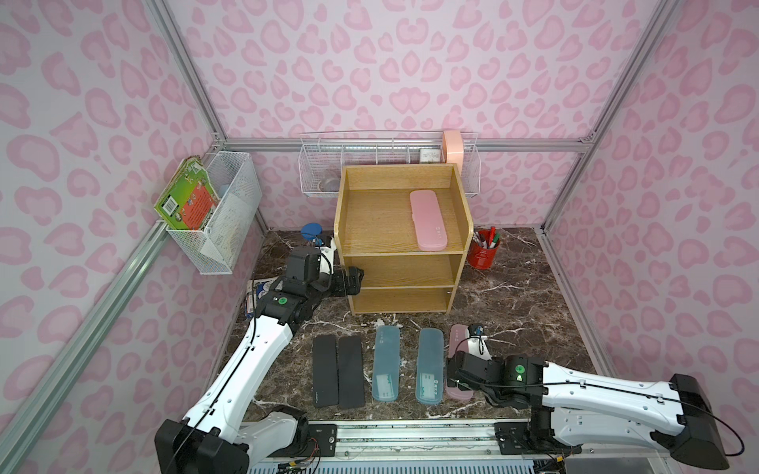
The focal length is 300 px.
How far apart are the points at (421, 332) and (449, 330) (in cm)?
9.0
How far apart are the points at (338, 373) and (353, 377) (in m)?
0.043
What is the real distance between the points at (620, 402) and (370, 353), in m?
0.610
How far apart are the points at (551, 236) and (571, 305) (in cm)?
35.8
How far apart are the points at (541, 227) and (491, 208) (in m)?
0.246
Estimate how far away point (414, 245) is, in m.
0.748
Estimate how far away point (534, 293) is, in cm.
103.0
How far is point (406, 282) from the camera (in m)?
0.860
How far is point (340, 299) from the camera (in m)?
1.020
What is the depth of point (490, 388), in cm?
55.5
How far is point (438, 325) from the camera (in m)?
0.958
